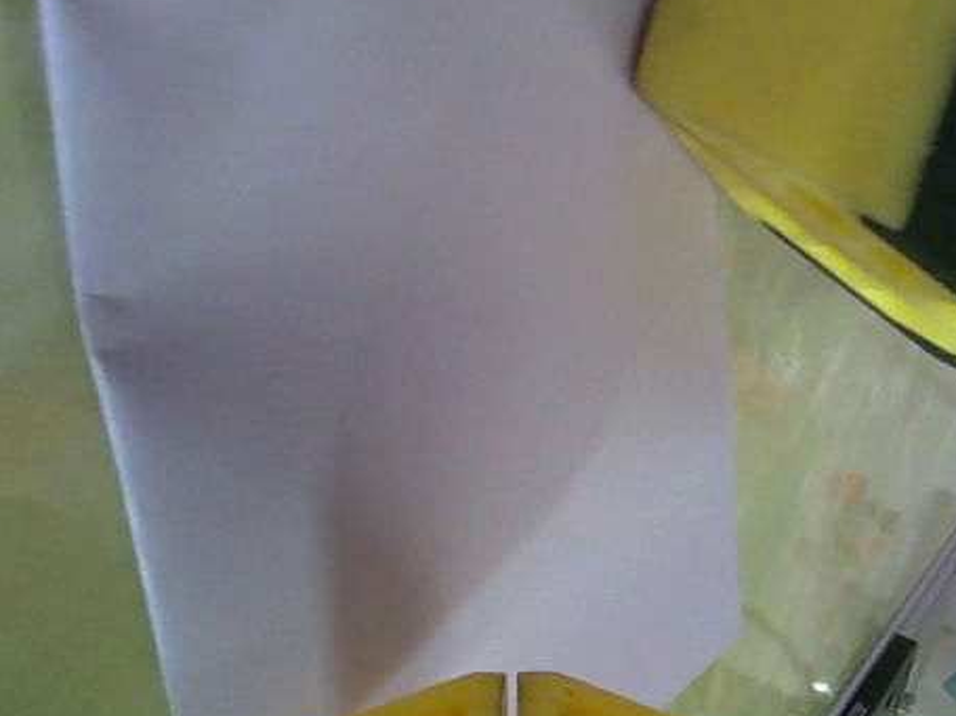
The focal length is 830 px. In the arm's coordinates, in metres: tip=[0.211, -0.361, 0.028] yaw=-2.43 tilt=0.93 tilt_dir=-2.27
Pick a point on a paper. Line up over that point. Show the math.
Paper: pixel (391, 240)
Spot straight below the gripper: (423, 614)
Gap right in the image ≈ -0.004 m
Gap up in the image ≈ 0.048 m
Image right, in the arm's axes = (cos(yaw), sin(yaw)) = (cos(-2.43), sin(-2.43)) = (-0.757, -0.653)
Image up, in the arm's axes = (-sin(yaw), cos(yaw)) = (0.653, -0.757)
Move = gap right × image right + gap up × image up = -0.004 × (-0.757, -0.653) + 0.048 × (0.653, -0.757) = (0.034, -0.034) m
Target = tip + move = (0.211, -0.361) + (0.034, -0.034) = (0.245, -0.395) m
Distance to move = √(0.034² + (-0.034)²) = 0.048 m
Already lined up (within 0.02 m)? 0.048 ≥ 0.02, so no
